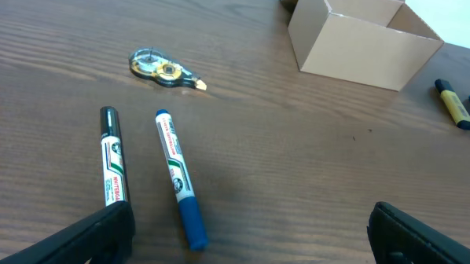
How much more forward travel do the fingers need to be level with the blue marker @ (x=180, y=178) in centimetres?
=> ~10.3 centimeters
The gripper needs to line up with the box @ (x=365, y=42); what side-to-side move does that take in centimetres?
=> right: 16.6 centimeters
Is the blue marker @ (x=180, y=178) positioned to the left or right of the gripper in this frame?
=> left
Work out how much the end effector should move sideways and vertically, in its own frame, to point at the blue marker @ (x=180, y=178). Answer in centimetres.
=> left: 5.8 centimeters, down: 6.3 centimeters
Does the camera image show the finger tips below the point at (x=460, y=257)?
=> no
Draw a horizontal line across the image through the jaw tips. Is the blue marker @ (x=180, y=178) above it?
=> yes
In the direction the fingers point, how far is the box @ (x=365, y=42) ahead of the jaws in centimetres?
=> ~30.8 centimeters
